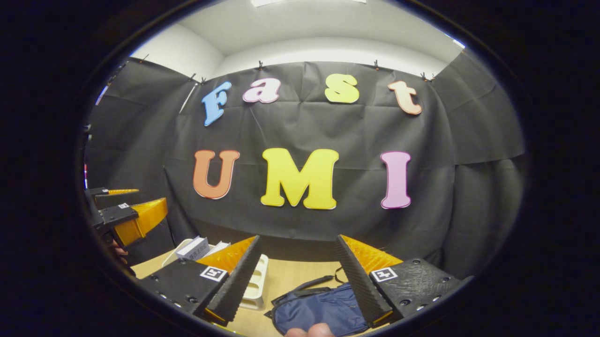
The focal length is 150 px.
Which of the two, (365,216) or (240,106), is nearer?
(365,216)

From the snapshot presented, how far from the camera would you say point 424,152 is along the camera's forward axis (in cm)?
58.9

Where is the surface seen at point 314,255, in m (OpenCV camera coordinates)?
(0.083, 0.411, 0.690)

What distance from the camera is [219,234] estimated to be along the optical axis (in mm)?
747

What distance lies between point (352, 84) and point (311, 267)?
3.770ft

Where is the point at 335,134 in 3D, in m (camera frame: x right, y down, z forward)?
(0.181, -0.262, 0.688)

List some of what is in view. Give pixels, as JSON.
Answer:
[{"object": "soft blue schoolbag", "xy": [318, 311]}]

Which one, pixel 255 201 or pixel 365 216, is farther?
pixel 255 201

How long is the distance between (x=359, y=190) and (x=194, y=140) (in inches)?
39.56

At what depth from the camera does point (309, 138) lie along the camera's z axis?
70.5 centimetres

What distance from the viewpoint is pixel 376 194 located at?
0.626 meters

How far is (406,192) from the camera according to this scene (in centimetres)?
60.0

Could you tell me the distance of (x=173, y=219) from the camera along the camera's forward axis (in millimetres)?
797

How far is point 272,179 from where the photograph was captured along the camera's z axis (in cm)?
72.8

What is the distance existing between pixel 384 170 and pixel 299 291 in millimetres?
710

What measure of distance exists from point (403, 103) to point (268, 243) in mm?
1140

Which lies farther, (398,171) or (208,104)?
(208,104)

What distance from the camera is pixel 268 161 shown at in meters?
0.732
